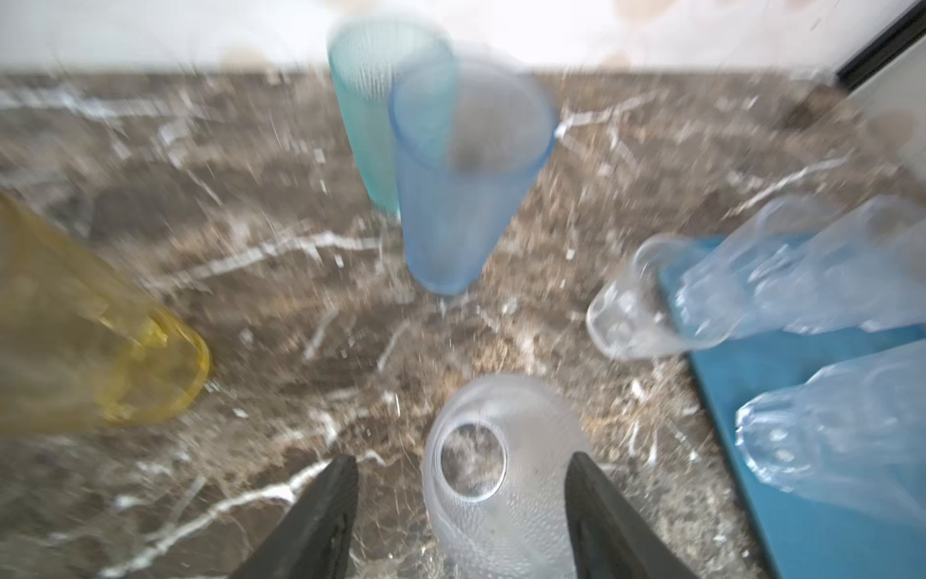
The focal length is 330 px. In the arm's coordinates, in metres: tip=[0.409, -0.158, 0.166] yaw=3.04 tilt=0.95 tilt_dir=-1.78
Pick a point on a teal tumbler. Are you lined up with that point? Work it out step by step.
Teal tumbler: pixel (371, 45)
Spot straight below the gripper: (429, 469)
Gap right in the image: about -0.056 m
Gap up in the image: about 0.238 m
Image right, in the arm's axes = (cos(yaw), sin(yaw)) = (cos(3.04), sin(3.04)) = (-0.995, 0.101)
Image up, in the arm's axes = (-sin(yaw), cos(yaw)) = (-0.101, -0.995)
Move = gap right * image right + gap up * image up = -0.056 * (-0.995, 0.101) + 0.238 * (-0.101, -0.995) = (0.032, -0.242) m
Goal = tip + move = (0.409, -0.158) + (0.032, -0.242) = (0.441, -0.400) m
Length of the move = sqrt(0.032^2 + (-0.242)^2) = 0.244 m
Lined up (within 0.02 m)? 0.244 >= 0.02, so no
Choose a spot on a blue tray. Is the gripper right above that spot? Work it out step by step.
Blue tray: pixel (821, 541)
Spot straight below the gripper: (429, 469)
Gap right in the image: about 0.289 m
Gap up in the image: about -0.044 m
Image right, in the arm's axes = (cos(yaw), sin(yaw)) = (cos(3.04), sin(3.04)) = (-0.995, 0.101)
Image up, in the arm's axes = (-sin(yaw), cos(yaw)) = (-0.101, -0.995)
Move = gap right * image right + gap up * image up = 0.289 * (-0.995, 0.101) + (-0.044) * (-0.101, -0.995) = (-0.283, 0.073) m
Goal = tip + move = (0.409, -0.158) + (-0.283, 0.073) = (0.126, -0.085) m
Length of the move = sqrt((-0.283)^2 + 0.073^2) = 0.292 m
Lined up (within 0.02 m)? 0.292 >= 0.02, so no
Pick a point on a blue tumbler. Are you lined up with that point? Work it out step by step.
Blue tumbler: pixel (451, 101)
Spot straight below the gripper: (429, 469)
Gap right in the image: about -0.002 m
Gap up in the image: about 0.179 m
Image right, in the arm's axes = (cos(yaw), sin(yaw)) = (cos(3.04), sin(3.04)) = (-0.995, 0.101)
Image up, in the arm's axes = (-sin(yaw), cos(yaw)) = (-0.101, -0.995)
Move = gap right * image right + gap up * image up = -0.002 * (-0.995, 0.101) + 0.179 * (-0.101, -0.995) = (-0.016, -0.178) m
Goal = tip + move = (0.409, -0.158) + (-0.016, -0.178) = (0.393, -0.336) m
Length of the move = sqrt((-0.016)^2 + (-0.178)^2) = 0.179 m
Lined up (within 0.02 m)? 0.179 >= 0.02, so no
